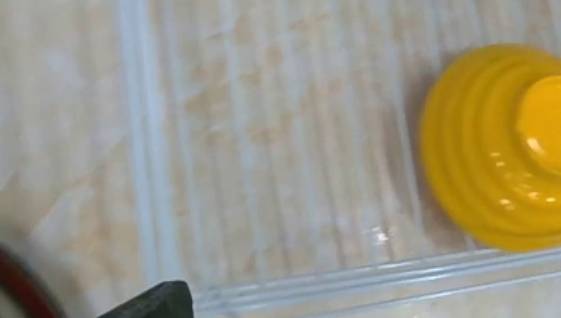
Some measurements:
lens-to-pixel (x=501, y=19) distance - 431 millimetres
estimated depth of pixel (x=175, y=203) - 364 millimetres
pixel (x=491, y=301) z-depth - 383 millimetres
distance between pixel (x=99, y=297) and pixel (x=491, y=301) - 221 millimetres
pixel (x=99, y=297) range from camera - 344 millimetres
